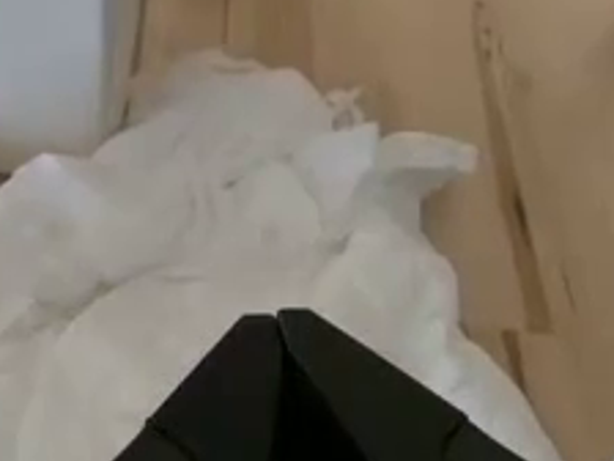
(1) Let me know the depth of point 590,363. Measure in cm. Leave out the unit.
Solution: 34.0
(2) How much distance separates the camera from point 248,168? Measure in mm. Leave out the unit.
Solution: 329
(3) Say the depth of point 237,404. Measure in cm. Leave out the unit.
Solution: 7.8
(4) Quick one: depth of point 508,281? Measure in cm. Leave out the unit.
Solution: 36.0
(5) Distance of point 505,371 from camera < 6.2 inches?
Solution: nope
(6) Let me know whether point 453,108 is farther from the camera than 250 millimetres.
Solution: yep
